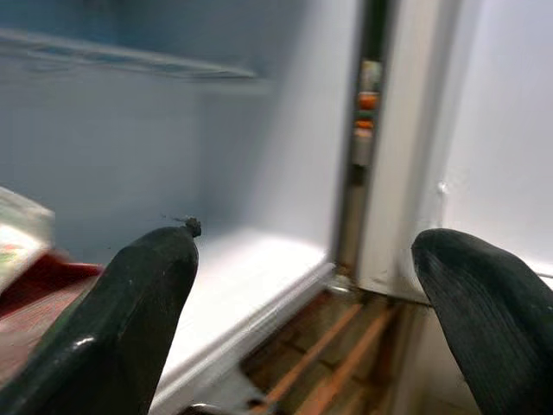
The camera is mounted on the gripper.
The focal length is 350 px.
**how far away is the spot at x=370, y=277 from the camera in this shot
Answer in inches. Round it. Return JSON.**
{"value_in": 15}

**From this vantage point, how far off is the spot at x=320, y=174? Answer in inches. Round it. Return JSON.**
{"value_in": 15}

**Work out how far the spot at x=277, y=303 is from the camera's viewpoint. Answer in inches. Round it. Return JSON.**
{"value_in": 12}

**Order the spot at x=482, y=170 and the spot at x=305, y=86 by distance to the camera: which is closest? Return JSON.**
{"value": "spot at x=482, y=170"}

**How far away does the spot at x=518, y=197 sit from the point where this was shot? Answer in inches. Round it. Return JSON.**
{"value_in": 12}

**At what distance from the camera does the spot at x=395, y=83 appear? Answer in inches. Round it. Return JSON.**
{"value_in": 12}

